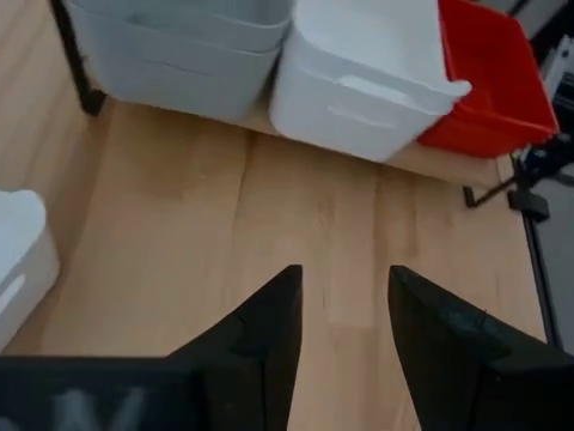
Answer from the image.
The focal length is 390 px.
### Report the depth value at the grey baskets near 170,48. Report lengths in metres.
0.264 m

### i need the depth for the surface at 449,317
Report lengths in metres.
0.071 m

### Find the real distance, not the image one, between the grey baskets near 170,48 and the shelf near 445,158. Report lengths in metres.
0.268 m

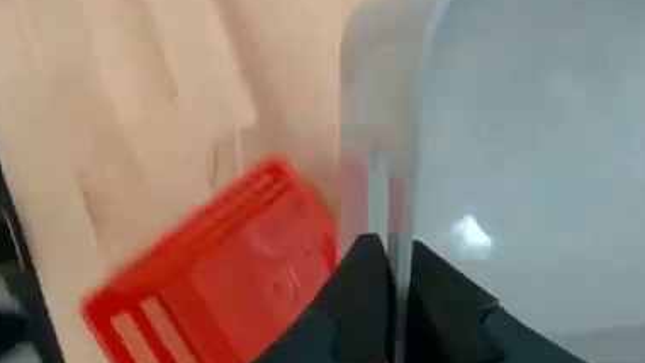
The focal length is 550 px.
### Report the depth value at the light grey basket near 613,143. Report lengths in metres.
0.168 m

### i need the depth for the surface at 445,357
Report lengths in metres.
0.067 m

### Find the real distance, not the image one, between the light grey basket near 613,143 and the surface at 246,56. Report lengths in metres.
0.234 m

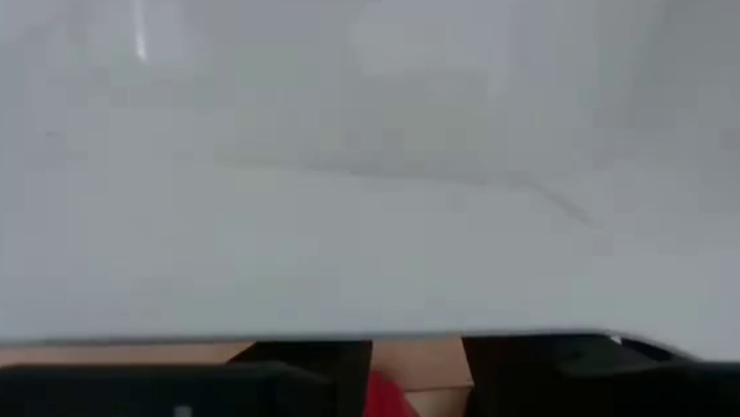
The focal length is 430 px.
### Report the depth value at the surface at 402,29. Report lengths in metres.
0.147 m

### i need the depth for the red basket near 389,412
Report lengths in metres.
0.176 m

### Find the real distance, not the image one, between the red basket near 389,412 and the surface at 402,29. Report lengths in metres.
0.148 m

